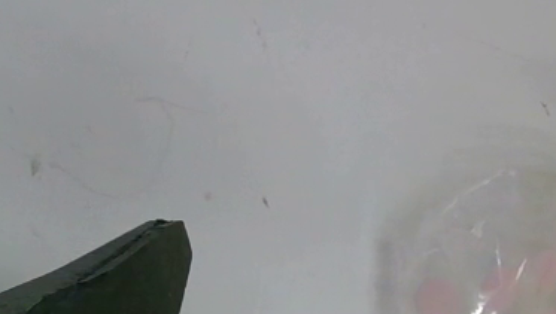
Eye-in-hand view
- line length the spot at (x=6, y=274) to the spot at (x=491, y=158) (centimeters): 31.1
- farther item, the spot at (x=6, y=274) vs the spot at (x=480, y=228): spot at (x=480, y=228)
- est. distance the spot at (x=382, y=255) to the spot at (x=380, y=192) (centimeters): 4.2
